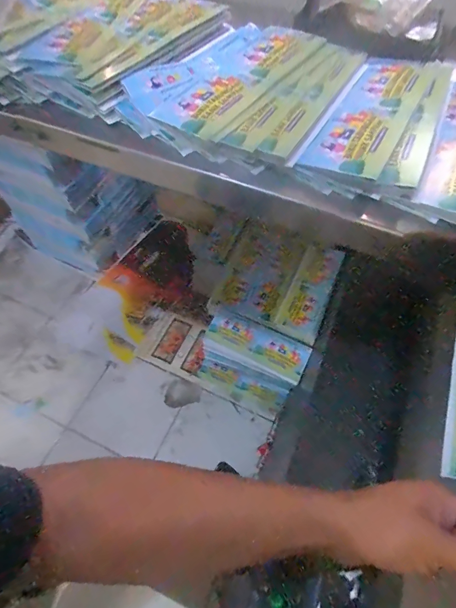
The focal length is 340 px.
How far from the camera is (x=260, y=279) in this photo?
112.9 cm

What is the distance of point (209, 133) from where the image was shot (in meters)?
0.437

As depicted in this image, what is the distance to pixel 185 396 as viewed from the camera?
3.866 ft

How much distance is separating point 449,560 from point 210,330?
0.885 meters

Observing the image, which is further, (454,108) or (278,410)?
(278,410)

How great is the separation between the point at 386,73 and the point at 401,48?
9.5 cm

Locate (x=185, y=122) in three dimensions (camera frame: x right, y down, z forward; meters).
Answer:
(-0.055, -0.239, 0.452)

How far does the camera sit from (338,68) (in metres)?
0.528

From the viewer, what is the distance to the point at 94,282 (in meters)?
1.463

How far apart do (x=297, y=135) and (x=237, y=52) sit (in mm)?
217

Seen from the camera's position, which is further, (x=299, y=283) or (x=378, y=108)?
(x=299, y=283)

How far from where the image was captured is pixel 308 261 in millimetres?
1110

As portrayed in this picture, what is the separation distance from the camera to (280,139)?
1.421ft

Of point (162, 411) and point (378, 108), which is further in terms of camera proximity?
point (162, 411)

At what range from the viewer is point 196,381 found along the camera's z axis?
4.090ft

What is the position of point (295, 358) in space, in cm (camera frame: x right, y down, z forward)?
(20.0, 16.0, 101.7)

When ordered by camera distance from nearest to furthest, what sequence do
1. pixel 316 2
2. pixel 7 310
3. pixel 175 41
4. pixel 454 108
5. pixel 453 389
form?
pixel 453 389
pixel 454 108
pixel 175 41
pixel 316 2
pixel 7 310

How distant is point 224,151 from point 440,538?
1.419 feet

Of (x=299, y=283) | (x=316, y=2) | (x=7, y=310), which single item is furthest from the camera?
(x=7, y=310)

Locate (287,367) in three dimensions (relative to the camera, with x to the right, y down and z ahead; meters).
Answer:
(0.176, 0.188, 1.012)

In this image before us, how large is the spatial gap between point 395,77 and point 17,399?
52.35 inches

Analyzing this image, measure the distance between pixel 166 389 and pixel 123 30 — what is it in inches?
38.68

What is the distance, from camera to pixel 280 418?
1.142m
